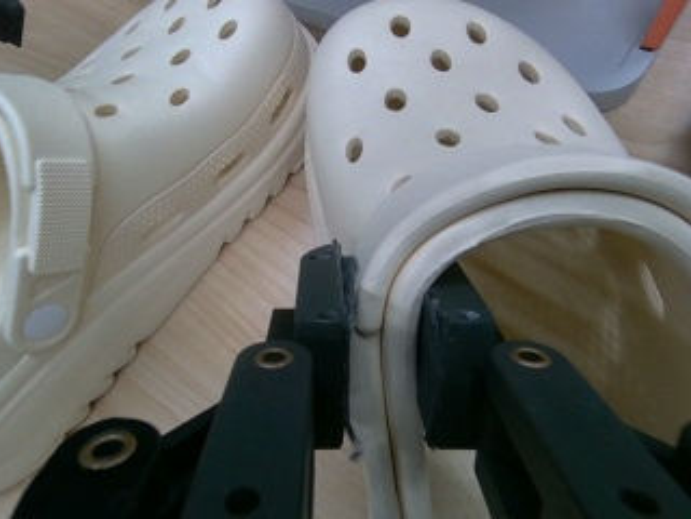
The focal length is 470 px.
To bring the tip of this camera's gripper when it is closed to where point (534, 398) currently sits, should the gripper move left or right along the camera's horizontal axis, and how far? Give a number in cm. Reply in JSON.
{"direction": "right", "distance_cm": 1.8}

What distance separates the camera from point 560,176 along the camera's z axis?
0.260ft

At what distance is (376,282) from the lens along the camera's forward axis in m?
0.084

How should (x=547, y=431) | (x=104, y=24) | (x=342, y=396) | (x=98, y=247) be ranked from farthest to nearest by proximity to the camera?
(x=104, y=24), (x=98, y=247), (x=342, y=396), (x=547, y=431)

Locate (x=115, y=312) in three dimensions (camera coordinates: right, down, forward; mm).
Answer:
(-93, 21, 187)

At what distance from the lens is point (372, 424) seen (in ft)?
0.282

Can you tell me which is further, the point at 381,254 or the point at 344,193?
the point at 344,193

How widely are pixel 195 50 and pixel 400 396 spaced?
0.531 feet

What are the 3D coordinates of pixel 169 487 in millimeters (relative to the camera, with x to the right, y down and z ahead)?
(-24, 30, 62)

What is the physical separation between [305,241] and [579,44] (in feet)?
0.498

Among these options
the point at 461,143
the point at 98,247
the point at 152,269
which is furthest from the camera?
the point at 152,269

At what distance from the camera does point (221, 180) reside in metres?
0.201

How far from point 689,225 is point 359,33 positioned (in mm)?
112

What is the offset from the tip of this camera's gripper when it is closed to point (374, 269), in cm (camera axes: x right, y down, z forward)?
(-0.1, -0.5, -2.9)

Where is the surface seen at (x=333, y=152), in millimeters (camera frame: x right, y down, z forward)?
(-3, -30, 132)

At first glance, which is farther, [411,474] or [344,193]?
[344,193]

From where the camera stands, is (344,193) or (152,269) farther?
(152,269)

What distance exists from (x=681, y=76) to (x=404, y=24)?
138 mm

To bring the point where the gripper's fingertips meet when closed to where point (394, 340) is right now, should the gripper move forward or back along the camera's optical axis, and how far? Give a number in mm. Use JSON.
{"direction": "back", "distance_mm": 28}

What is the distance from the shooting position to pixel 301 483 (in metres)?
0.049

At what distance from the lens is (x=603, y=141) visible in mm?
123

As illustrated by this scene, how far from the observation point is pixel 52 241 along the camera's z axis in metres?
0.147

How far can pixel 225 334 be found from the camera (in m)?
0.204

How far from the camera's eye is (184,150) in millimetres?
178

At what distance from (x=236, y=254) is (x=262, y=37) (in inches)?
3.70

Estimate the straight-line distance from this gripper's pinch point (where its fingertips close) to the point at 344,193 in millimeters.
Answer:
27

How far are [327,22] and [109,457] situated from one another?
10.19 inches
